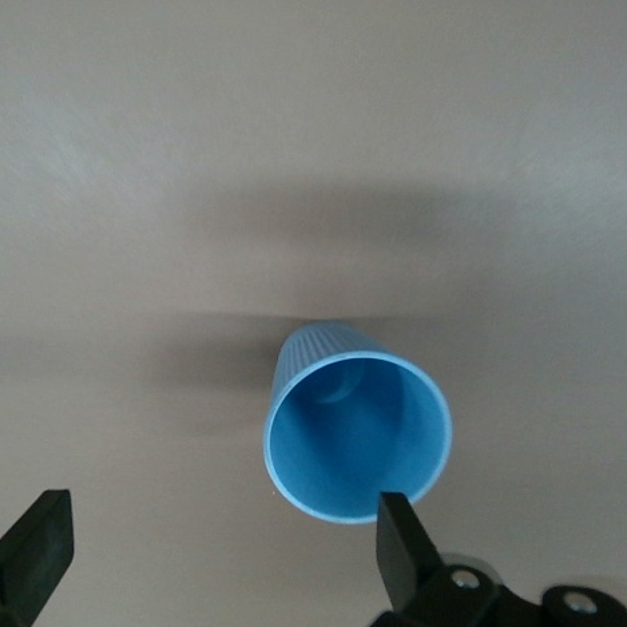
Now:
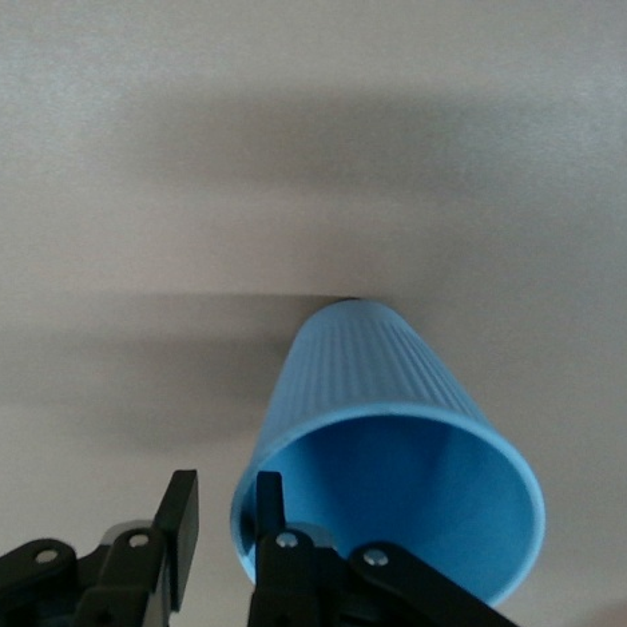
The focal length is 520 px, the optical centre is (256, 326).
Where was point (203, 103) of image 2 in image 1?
[234, 191]
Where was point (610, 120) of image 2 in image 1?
[495, 205]
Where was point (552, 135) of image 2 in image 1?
[458, 214]
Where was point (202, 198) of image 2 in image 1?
[231, 250]
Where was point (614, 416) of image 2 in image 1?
[523, 410]
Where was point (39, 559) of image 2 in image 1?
on the gripper
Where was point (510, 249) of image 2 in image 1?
[436, 287]
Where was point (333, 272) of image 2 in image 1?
[316, 300]
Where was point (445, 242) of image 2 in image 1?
[392, 281]
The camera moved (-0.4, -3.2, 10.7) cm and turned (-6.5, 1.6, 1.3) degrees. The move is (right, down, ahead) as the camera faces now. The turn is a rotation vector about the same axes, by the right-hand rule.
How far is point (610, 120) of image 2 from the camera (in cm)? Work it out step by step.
Same point in image 1: (495, 205)
Lens distortion: small
Corrected for the turn = (495, 205) rotated by (6.5, -1.6, -1.3) degrees = (482, 137)
Parallax in x = 482 - 610 = -128 px
Pixels from centre = 482 - 256 = 226 px
Depth = (focal length * move right - pixels from centre * move ahead) / parallax = (520 * (-0.4) - 226 * 10.7) / (-128) = (-208 - 2418.2) / (-128) = -2626.2 / (-128) = 20.5 cm
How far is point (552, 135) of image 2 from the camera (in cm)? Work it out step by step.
Same point in image 1: (458, 214)
Lens distortion: small
Corrected for the turn = (458, 214) rotated by (6.5, -1.6, -1.3) degrees = (444, 147)
Parallax in x = 444 - 552 = -108 px
Pixels from centre = 444 - 256 = 188 px
Depth = (focal length * move right - pixels from centre * move ahead) / parallax = (520 * (-0.4) - 188 * 10.7) / (-108) = (-208 - 2011.6) / (-108) = -2219.6 / (-108) = 20.6 cm
